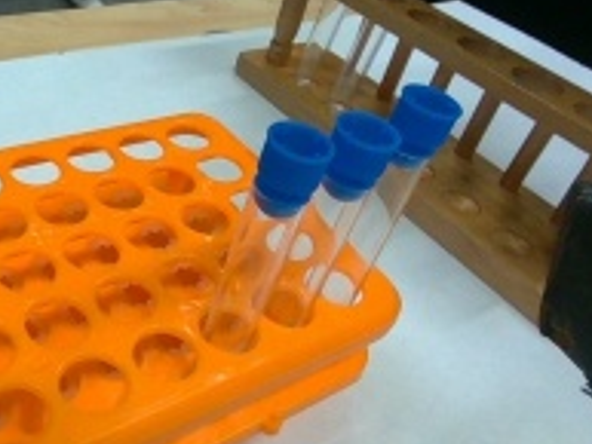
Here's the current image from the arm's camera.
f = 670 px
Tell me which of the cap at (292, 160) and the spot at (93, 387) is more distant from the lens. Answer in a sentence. The spot at (93, 387) is more distant.
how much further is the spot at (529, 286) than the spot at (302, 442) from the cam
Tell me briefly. Something like 8.2 centimetres.
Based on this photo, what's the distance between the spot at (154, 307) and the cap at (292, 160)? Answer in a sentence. The distance is about 7.4 centimetres.
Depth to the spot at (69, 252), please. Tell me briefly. Somewhere near 20.5 centimetres.
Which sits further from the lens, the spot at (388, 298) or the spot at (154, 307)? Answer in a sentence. The spot at (388, 298), it's more distant.
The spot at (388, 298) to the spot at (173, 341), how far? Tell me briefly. 7.5 centimetres
